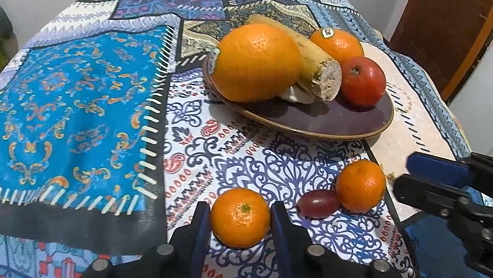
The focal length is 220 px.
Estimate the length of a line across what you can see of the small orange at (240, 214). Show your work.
True size ≈ 3.4 cm
Edges: (240, 187), (240, 249)
Size in the image = 249 - 187 = 62 px
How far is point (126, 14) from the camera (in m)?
0.270
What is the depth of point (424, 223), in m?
0.135
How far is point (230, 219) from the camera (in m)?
0.109
